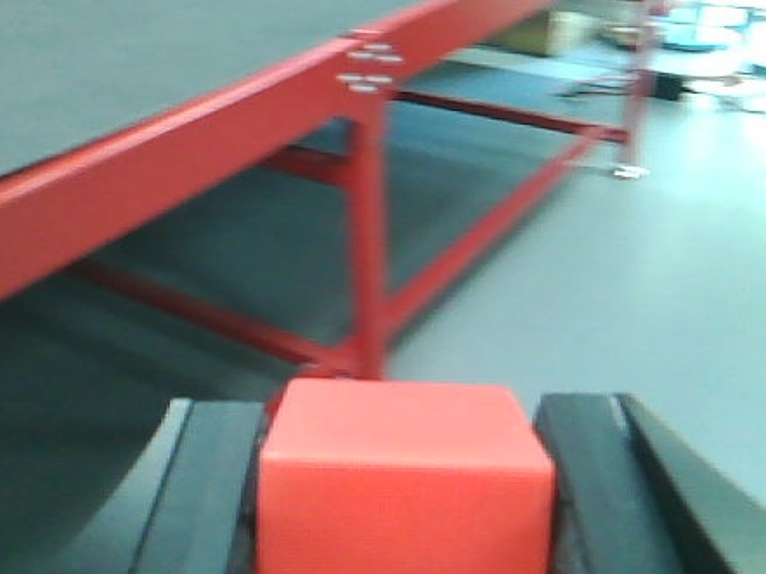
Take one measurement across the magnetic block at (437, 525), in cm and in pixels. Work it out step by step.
Real size ≈ 3.4 cm
Opposite edges: (257, 521), (550, 528)
Size in pixels = √((550 − 257)² + (528 − 521)²) = 293 px
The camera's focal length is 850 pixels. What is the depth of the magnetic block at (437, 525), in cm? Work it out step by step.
Distance from the camera = focal length × real size / size in pixels = 850 × 3.4 / 293 = 9.9 cm
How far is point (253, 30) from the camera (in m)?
1.28
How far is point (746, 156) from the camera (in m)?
2.67
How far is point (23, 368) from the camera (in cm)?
186.7
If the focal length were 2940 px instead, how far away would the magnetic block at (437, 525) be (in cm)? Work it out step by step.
Distance from the camera = focal length × real size / size in pixels = 2940 × 3.4 / 293 = 34.1 cm
